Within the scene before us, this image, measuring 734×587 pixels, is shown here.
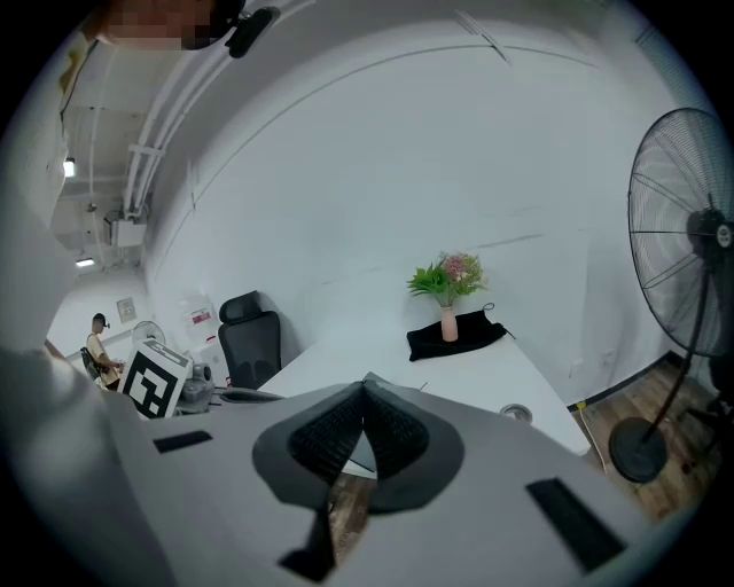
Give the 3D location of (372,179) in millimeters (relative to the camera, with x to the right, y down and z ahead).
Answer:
(24, -486, 640)

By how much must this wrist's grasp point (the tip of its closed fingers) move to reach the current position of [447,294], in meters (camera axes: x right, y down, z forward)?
(0.286, -0.061, 0.455)

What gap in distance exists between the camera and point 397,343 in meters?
0.675

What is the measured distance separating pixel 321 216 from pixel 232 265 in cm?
77.6

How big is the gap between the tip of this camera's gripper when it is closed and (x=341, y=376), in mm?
488

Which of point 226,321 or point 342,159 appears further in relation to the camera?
point 226,321

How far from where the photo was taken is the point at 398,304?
2.393 feet

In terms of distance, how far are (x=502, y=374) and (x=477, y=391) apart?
0.292 feet

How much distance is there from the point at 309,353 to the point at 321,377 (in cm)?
25.6

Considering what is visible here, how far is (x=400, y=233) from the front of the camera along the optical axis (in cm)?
66.2

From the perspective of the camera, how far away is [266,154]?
0.745 m

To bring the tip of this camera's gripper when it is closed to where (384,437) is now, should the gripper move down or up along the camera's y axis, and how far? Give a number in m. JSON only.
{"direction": "down", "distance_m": 0.027}

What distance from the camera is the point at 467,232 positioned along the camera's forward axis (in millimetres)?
584

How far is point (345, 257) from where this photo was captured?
75.4 cm

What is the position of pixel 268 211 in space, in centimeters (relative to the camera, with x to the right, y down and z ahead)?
(-53.3, -46.5, 82.1)

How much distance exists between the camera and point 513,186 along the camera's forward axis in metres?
0.479

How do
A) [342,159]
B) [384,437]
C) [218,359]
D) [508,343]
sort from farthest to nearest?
[218,359] > [342,159] > [508,343] > [384,437]

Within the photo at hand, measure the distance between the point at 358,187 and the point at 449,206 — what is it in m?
0.378

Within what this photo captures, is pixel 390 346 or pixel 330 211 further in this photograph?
pixel 330 211

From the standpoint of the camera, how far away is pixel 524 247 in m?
0.520

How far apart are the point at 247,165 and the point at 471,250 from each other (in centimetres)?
133.2

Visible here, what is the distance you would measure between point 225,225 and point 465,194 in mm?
1412

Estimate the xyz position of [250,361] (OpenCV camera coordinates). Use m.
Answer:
(-0.725, 0.410, 0.932)

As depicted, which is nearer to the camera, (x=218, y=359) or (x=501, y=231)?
(x=501, y=231)

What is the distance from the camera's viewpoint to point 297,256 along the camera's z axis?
82.7cm

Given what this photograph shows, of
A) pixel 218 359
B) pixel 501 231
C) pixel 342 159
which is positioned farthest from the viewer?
pixel 218 359

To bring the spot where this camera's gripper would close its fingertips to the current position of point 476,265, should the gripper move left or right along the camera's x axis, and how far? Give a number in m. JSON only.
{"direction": "right", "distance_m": 0.344}
